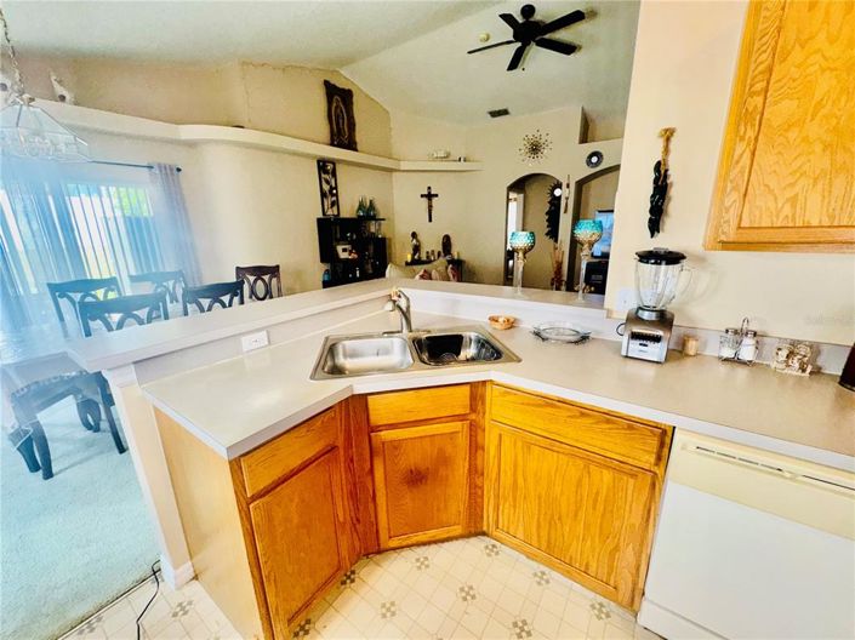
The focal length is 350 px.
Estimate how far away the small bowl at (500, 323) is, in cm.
190.4
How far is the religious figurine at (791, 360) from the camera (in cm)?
126.8
